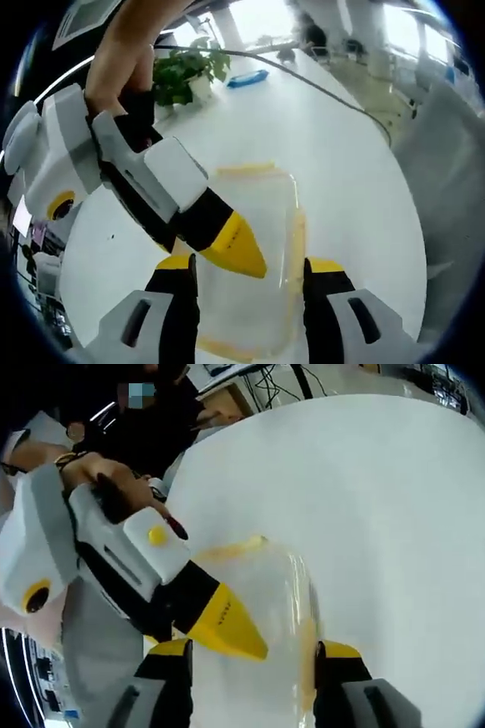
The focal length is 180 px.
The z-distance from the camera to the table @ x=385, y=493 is 15.4 centimetres.
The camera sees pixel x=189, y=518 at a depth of 30.2 centimetres.
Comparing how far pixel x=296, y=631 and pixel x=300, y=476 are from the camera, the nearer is pixel x=296, y=631.
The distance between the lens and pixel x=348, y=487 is 18.2 centimetres.
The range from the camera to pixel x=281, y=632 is 15.6 centimetres.
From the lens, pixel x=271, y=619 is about 16.6 centimetres away.
